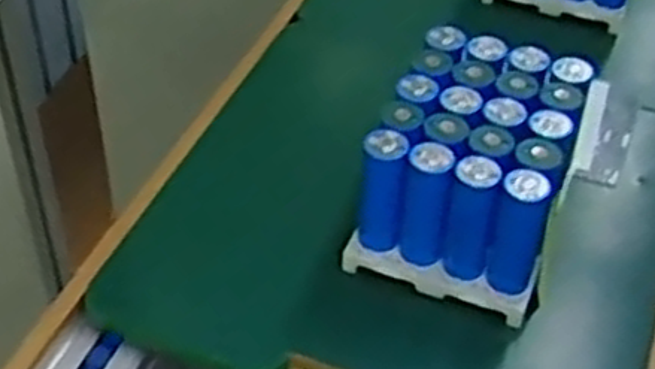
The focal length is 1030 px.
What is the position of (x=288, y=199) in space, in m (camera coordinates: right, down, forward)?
(-0.041, 0.015, 1.076)

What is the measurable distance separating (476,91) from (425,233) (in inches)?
5.57

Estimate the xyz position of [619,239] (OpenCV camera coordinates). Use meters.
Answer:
(0.295, 0.055, 1.055)

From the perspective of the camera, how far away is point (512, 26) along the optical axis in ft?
4.50

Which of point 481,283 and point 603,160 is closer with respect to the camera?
point 481,283

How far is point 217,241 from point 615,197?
414mm

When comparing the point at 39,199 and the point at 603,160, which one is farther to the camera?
the point at 603,160

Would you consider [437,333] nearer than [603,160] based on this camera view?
Yes

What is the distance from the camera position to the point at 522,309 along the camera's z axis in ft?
3.13

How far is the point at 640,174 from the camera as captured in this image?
1088 millimetres

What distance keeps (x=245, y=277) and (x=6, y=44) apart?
0.32m

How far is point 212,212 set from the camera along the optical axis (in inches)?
41.35

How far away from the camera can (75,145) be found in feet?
3.01

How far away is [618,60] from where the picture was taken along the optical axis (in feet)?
4.33

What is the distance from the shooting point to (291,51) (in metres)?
1.30

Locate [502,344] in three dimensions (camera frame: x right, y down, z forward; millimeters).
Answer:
(158, 144, 947)

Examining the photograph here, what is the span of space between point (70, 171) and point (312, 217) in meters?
0.25

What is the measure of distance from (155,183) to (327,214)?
181 mm

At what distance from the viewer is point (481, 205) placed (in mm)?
915

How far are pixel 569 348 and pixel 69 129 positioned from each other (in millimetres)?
489

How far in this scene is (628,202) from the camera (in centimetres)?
107.5
